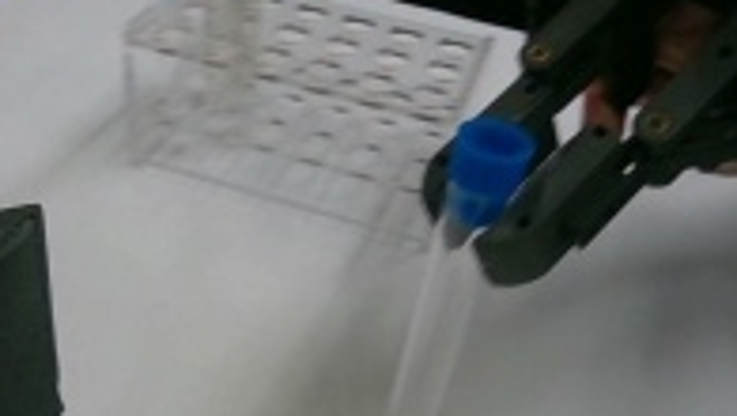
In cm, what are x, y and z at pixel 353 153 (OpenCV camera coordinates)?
(-0.7, -2.4, 36.0)

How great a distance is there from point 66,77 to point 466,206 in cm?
34.4

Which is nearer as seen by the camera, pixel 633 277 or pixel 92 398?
pixel 92 398

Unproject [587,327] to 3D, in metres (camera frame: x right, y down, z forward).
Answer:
(0.093, 0.051, 0.352)

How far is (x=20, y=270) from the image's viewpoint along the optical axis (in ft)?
0.290

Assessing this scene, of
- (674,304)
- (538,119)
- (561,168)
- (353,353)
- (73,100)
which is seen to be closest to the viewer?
(561,168)

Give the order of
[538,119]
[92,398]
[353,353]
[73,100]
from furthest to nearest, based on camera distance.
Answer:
[73,100] → [353,353] → [92,398] → [538,119]

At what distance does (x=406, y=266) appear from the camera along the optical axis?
1.207 ft

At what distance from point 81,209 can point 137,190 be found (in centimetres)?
2.9

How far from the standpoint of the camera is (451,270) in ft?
0.646

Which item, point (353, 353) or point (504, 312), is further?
point (504, 312)

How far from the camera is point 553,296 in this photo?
0.365m

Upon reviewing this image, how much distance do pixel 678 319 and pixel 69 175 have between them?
0.288 m

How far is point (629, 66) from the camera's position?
0.230 metres

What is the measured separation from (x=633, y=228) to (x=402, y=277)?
127 millimetres

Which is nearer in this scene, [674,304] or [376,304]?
[376,304]

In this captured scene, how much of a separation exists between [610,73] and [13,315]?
18.0 centimetres

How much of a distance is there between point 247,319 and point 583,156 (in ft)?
0.607

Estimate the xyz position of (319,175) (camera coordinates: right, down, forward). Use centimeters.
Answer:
(-2.5, -1.6, 40.5)

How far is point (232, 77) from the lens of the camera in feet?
1.186

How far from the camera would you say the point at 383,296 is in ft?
1.154

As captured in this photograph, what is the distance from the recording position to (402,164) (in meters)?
0.359

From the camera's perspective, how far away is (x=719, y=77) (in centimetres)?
18.5
